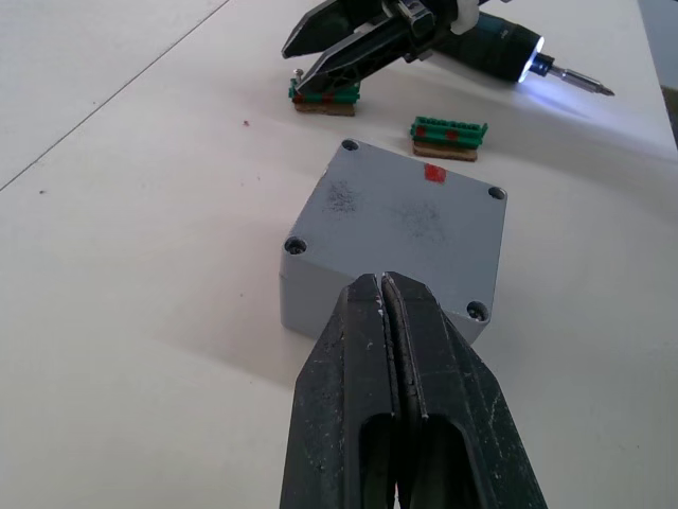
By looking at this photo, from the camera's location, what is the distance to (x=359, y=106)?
0.259 meters

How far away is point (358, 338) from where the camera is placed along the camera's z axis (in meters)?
0.067

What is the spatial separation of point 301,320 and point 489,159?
0.168m

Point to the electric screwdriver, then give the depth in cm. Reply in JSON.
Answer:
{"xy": [498, 49], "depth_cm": 29.1}

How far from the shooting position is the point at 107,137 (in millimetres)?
220

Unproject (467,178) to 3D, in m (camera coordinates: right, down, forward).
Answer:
(0.051, -0.029, 0.166)

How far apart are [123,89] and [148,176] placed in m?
0.077

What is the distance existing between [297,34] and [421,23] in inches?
3.00

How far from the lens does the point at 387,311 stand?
0.077 meters

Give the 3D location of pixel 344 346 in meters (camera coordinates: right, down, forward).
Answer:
(0.001, 0.015, 0.066)

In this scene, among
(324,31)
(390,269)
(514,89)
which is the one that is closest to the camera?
(390,269)

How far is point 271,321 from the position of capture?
0.548 feet

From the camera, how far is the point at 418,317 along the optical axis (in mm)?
71

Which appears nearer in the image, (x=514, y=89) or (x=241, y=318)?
(x=241, y=318)

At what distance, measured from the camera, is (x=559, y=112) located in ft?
0.977

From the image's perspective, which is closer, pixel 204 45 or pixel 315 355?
pixel 315 355

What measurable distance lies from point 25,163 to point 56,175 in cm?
1.9

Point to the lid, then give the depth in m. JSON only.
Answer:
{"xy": [420, 212], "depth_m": 0.151}

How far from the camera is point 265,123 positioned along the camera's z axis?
23.9cm
